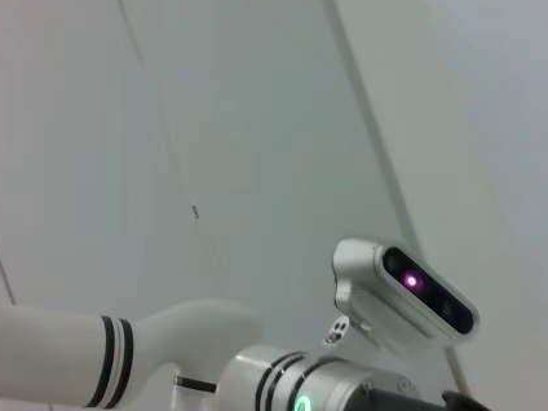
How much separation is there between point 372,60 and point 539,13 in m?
0.436

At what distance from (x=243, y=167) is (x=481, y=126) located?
0.583 m

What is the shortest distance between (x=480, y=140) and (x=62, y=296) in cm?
84.3

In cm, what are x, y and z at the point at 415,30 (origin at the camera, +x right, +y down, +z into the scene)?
(18.1, -22.4, 99.6)

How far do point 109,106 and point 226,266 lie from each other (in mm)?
354

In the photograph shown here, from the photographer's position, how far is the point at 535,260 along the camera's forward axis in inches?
34.76

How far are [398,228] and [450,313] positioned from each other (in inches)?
36.42

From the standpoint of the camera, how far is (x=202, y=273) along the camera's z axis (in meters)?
1.418

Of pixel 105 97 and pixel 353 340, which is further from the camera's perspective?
pixel 105 97

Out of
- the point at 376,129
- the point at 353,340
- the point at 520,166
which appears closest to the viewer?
the point at 353,340

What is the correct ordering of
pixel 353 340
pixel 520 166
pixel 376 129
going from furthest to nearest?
pixel 376 129 > pixel 520 166 > pixel 353 340

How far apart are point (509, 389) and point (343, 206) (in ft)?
1.462

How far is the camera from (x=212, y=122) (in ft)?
4.604

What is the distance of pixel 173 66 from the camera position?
4.620ft

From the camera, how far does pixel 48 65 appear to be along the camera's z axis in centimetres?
142.6

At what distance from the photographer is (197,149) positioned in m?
1.409

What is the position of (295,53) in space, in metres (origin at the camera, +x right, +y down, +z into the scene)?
(0.038, -0.268, 1.383)

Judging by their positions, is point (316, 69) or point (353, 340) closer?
point (353, 340)

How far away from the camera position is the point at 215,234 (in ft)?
4.632

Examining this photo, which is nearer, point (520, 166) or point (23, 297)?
point (520, 166)

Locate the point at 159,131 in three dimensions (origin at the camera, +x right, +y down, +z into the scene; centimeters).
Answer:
(-20.3, -13.2, 141.4)

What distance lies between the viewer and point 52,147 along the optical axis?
1.427 metres

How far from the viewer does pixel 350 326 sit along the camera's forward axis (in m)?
0.439
